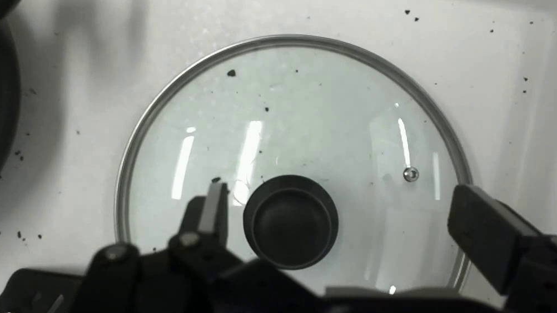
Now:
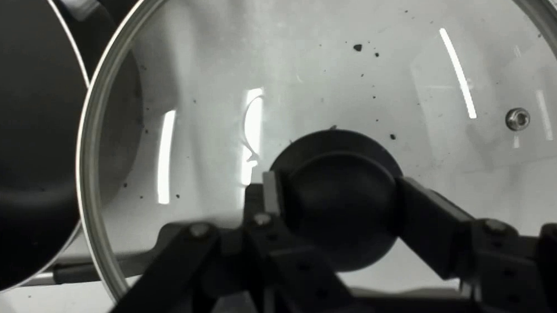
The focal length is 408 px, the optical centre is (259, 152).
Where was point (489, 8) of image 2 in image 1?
[374, 78]
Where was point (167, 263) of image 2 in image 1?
on the gripper
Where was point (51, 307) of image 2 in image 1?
out of view
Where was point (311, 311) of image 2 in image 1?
on the gripper
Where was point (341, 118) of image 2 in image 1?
[228, 169]
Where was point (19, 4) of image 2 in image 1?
out of view
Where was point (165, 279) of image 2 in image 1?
on the gripper
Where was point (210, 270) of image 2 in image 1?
on the gripper
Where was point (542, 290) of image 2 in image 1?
on the gripper
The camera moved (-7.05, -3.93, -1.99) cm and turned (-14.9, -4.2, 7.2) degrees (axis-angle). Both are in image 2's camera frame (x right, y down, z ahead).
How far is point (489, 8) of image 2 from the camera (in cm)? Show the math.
In image 1: (374, 78)
Lens distortion: small
Without the rotation = (374, 78) rotated by (14.9, 4.2, -7.2) degrees = (401, -61)
Disparity in x = 401 - 489 = -88 px
Pixels from centre = 401 - 259 = 142 px
Depth = (focal length · move right - pixels from centre · move ahead) / disparity = (408 · (-7.05) - 142 · (-1.99)) / (-88) = (-2876.4 - (-282.58)) / (-88) = -2593.82 / (-88) = 29.5 cm
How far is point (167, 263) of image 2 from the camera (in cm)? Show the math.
In image 1: it moves with the camera, so can't triangulate
Depth by eye ≈ 10.3 cm
